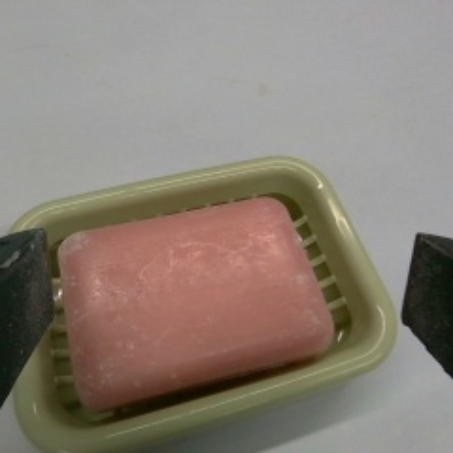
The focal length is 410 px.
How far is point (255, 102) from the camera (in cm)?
22.0
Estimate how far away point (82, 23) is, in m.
0.24
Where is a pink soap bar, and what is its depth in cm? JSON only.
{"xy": [193, 295], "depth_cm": 12.0}
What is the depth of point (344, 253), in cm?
14.7
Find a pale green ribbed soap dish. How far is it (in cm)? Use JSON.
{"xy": [361, 284], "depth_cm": 14.0}
